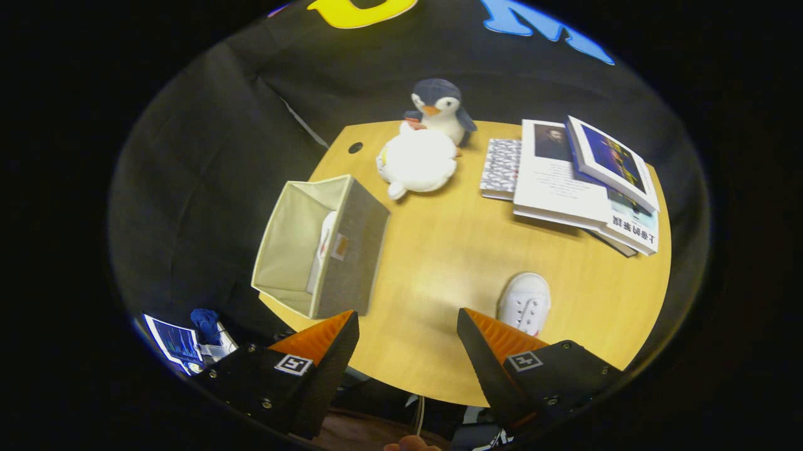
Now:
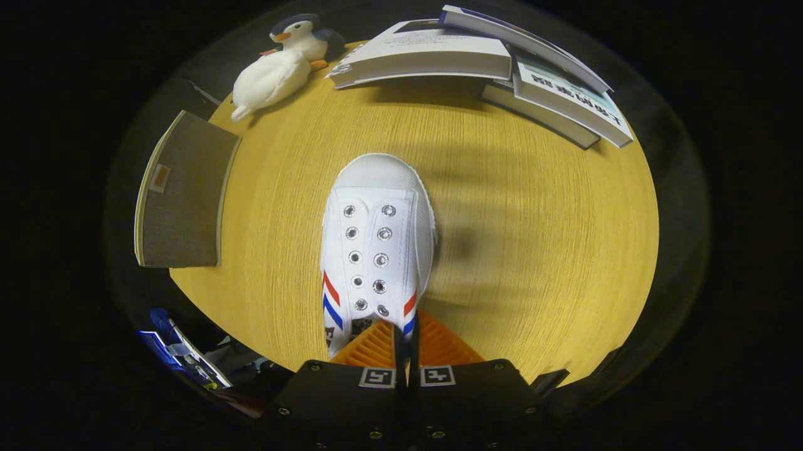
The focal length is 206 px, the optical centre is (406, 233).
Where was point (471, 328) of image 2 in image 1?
hidden
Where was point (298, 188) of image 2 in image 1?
[460, 276]
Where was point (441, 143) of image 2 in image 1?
[553, 260]
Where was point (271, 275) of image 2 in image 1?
[425, 330]
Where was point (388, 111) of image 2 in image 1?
[524, 231]
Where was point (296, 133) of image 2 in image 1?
[455, 230]
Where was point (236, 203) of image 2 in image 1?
[391, 272]
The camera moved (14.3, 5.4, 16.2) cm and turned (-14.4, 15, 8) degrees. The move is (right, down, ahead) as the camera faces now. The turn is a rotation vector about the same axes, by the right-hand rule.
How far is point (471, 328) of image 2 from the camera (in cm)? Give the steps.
Same point in image 1: hidden, so can't triangulate
Depth by eye: about 19.6 cm
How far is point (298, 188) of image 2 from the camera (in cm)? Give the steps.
Same point in image 1: (460, 276)
Lens distortion: too large to triangulate
Depth by eye: about 23.0 cm
